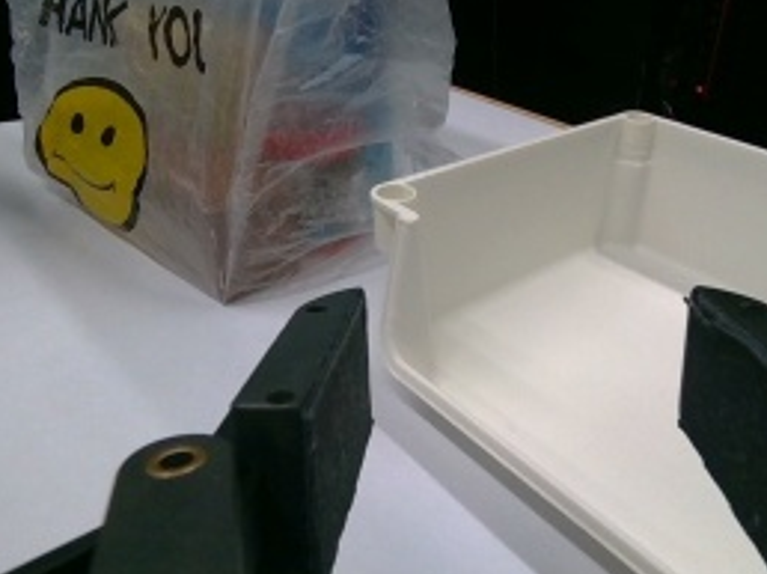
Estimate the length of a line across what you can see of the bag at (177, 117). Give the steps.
Physical size ≈ 26.7 cm
Edges: (22, 117), (444, 117)
Size in pixels = 444 - 22 = 422 px
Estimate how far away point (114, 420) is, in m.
0.263
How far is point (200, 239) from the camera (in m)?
0.329
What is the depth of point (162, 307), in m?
0.330
